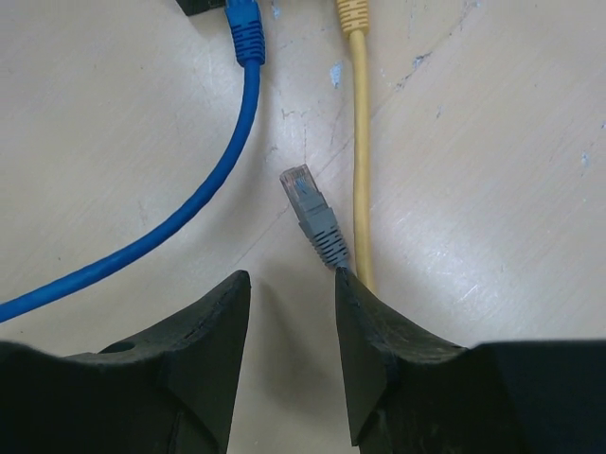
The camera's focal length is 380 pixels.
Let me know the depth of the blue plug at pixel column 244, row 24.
The blue plug at pixel column 244, row 24 sits about 0.145 m away.
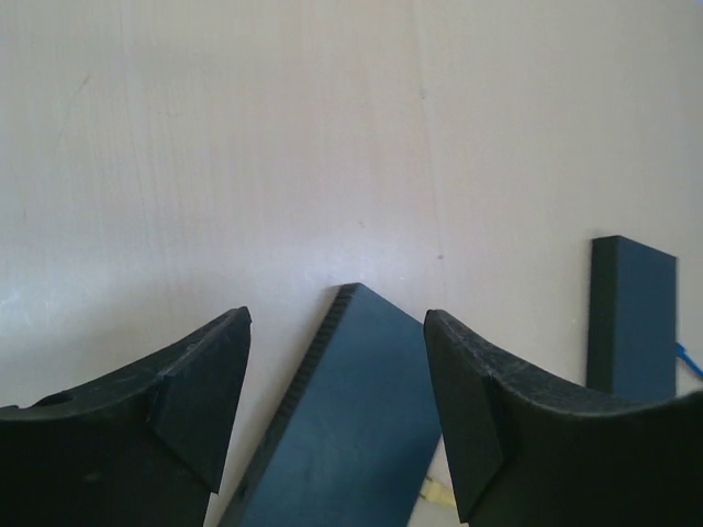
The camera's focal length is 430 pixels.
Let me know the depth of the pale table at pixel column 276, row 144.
The pale table at pixel column 276, row 144 sits about 0.259 m away.
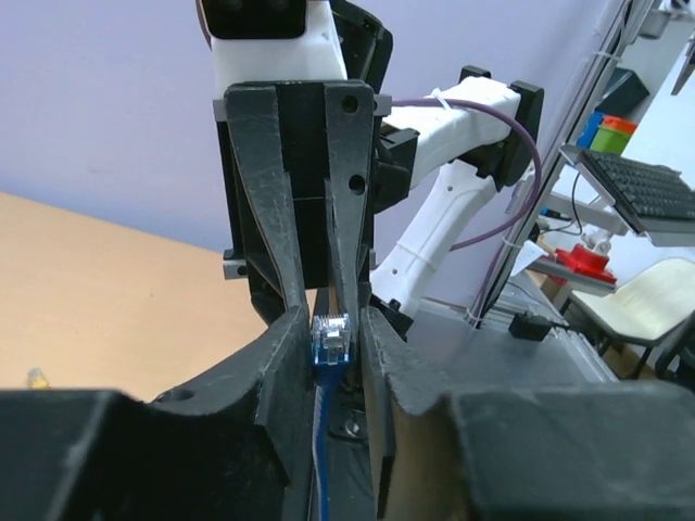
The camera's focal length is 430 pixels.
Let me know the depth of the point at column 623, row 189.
The point at column 623, row 189 sits about 0.558 m away.
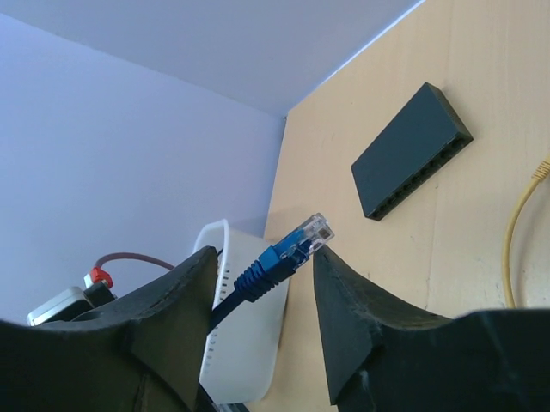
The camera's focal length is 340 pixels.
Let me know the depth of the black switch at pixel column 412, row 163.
The black switch at pixel column 412, row 163 sits about 0.398 m away.
